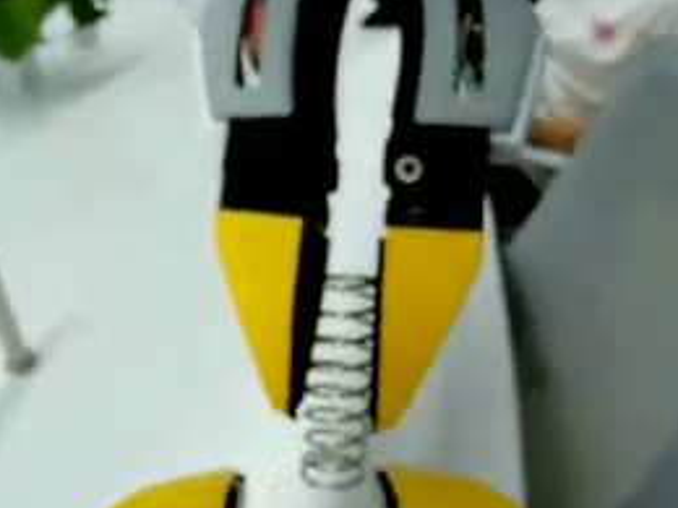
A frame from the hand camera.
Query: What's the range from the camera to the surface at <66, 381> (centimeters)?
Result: Somewhere near 22.4 cm.
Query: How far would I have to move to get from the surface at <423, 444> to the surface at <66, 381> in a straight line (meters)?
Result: About 0.157 m apart.
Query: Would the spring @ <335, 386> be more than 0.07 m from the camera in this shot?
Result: Yes
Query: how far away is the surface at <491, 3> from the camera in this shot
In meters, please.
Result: It's about 0.110 m away.
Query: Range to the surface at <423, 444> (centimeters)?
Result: It's 20.8 cm away.
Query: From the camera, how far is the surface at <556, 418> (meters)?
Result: About 0.223 m from the camera.
